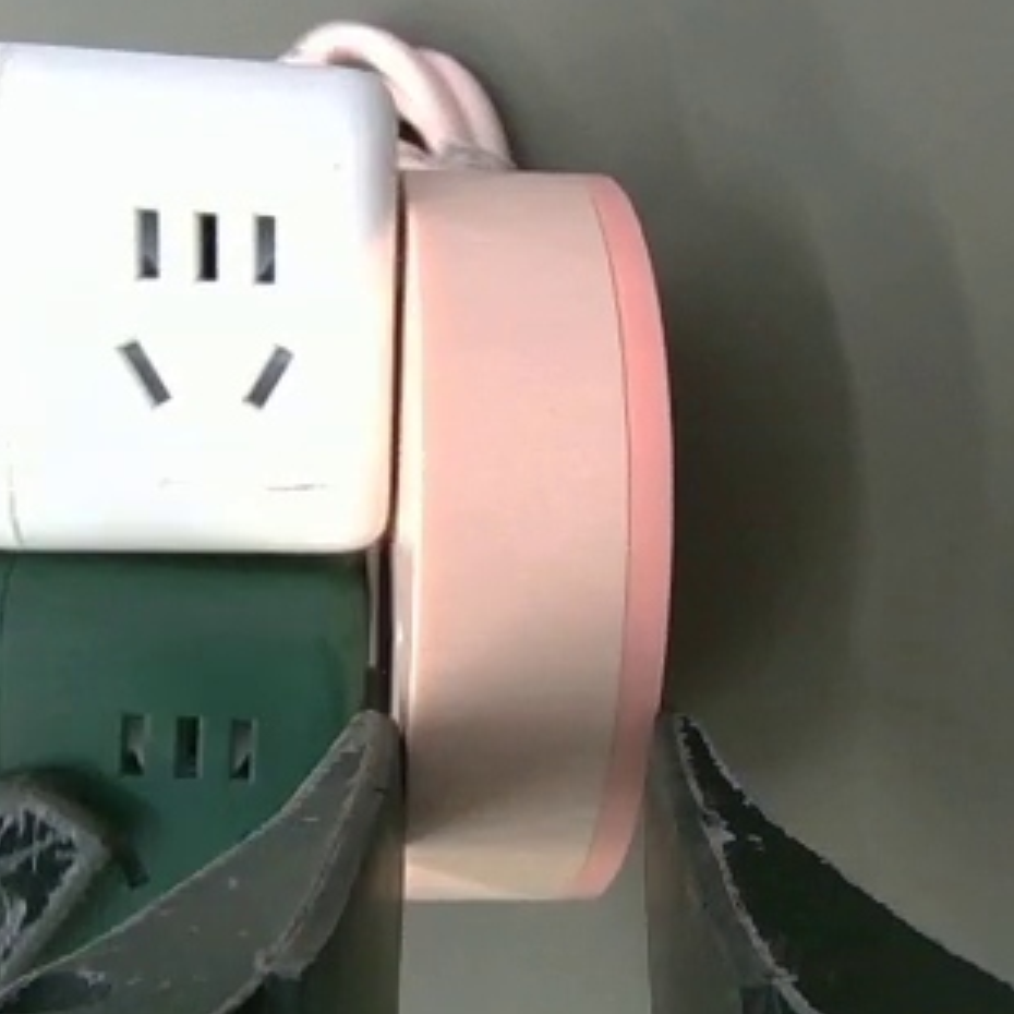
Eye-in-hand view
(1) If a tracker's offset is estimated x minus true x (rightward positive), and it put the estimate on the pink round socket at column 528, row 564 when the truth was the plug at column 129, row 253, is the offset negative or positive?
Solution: positive
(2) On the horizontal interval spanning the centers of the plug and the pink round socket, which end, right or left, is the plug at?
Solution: left
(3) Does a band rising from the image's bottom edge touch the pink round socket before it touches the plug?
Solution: yes
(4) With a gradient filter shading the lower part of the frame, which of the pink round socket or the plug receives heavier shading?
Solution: the pink round socket
